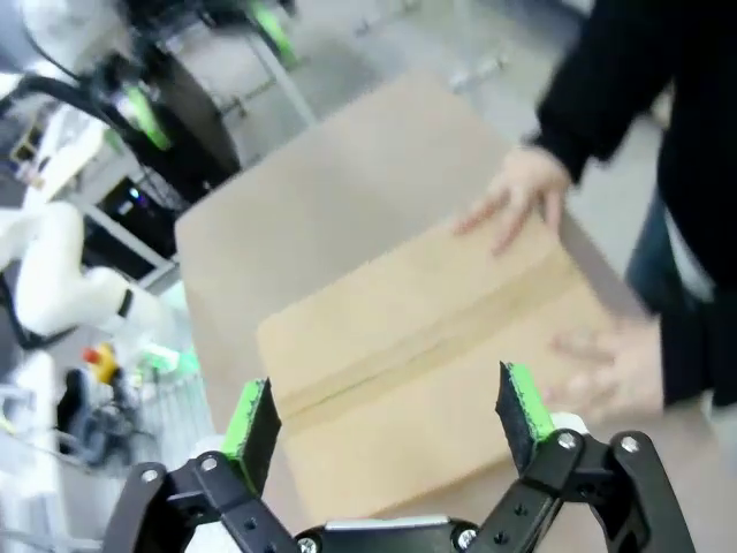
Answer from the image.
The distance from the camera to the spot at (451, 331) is 0.414 meters.
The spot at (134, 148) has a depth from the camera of 1.480 meters.
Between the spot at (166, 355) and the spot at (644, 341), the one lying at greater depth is the spot at (166, 355).
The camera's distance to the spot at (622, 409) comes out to 0.324 meters.
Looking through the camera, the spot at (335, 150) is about 0.735 meters away.
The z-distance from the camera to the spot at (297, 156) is 0.763 meters.
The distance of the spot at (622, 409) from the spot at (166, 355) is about 0.788 meters.
